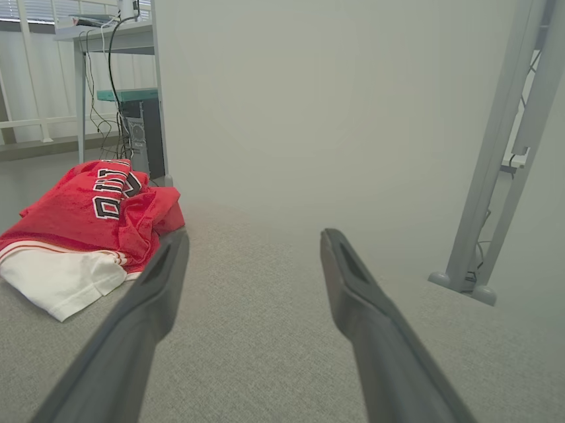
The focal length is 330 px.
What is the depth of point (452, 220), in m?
0.597
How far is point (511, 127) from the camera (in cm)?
50.6
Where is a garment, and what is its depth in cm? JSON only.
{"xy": [84, 231], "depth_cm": 35.6}
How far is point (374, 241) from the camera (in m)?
0.718
